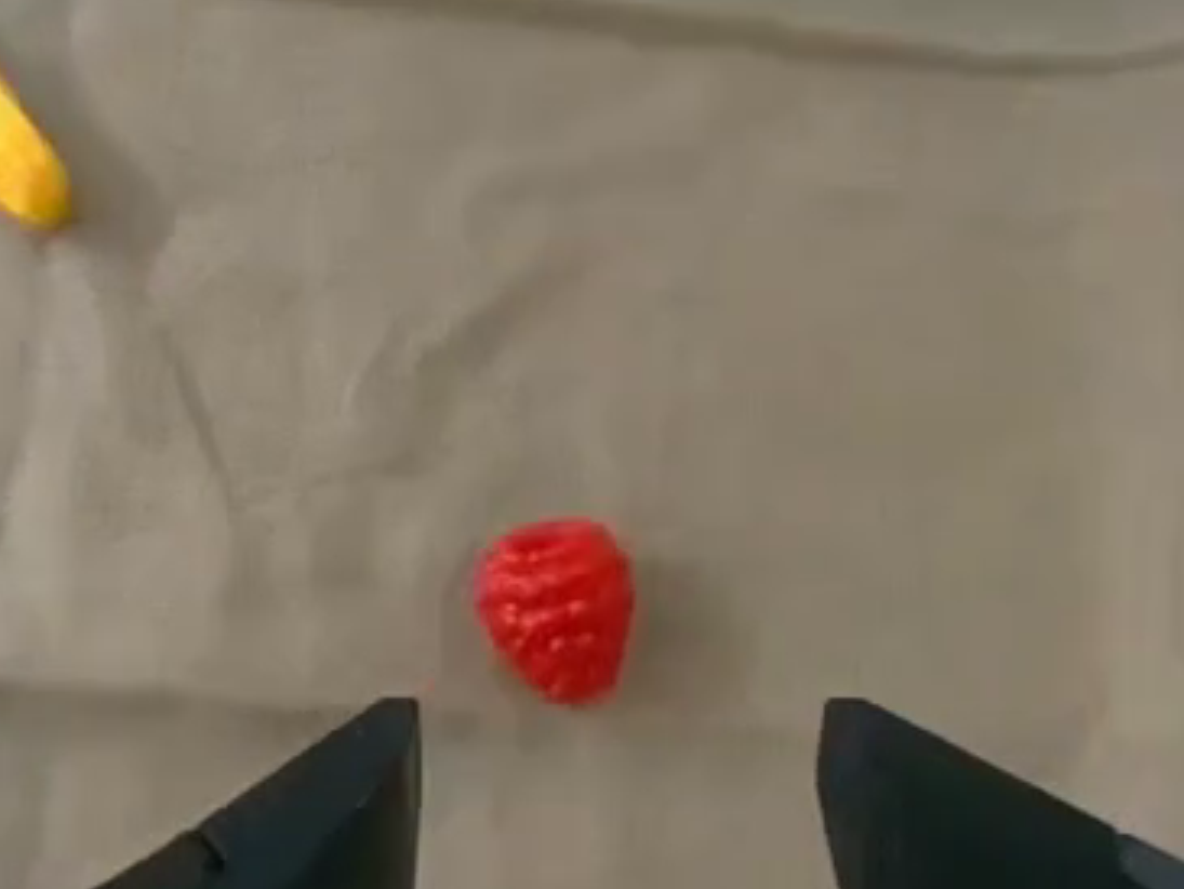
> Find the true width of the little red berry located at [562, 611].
2.2 cm.
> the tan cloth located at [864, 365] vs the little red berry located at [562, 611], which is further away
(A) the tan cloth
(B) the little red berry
A
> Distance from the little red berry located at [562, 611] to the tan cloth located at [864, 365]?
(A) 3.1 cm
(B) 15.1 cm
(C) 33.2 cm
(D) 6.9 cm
D
